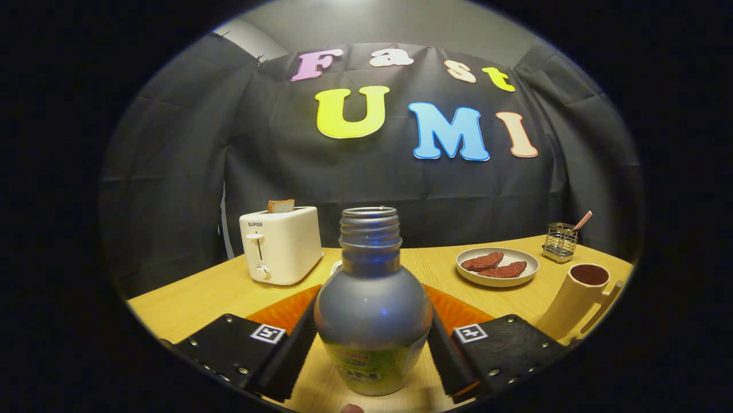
Operator: Would you say the surface at (504,306) or the bottle @ (373,309) is farther from the camera?
[a] the surface at (504,306)
[b] the bottle @ (373,309)
Robot: [a]
Operator: Which is closest to the camera between the surface at (325,260) and the surface at (391,328)?
[a] the surface at (325,260)
[b] the surface at (391,328)
Robot: [b]
Operator: Can you tell if the surface at (434,319) is closer to the camera than the surface at (308,126)?
[a] No
[b] Yes
Robot: [b]
Operator: I need to know which is nearer the camera, the surface at (405,190) or the surface at (263,314).
[a] the surface at (405,190)
[b] the surface at (263,314)
Robot: [b]
Operator: Estimate how far the surface at (325,260) lies from the surface at (308,126) in the physical scene.
[a] 161 in
[b] 42 in
[c] 22 in
[d] 83 in
Robot: [c]
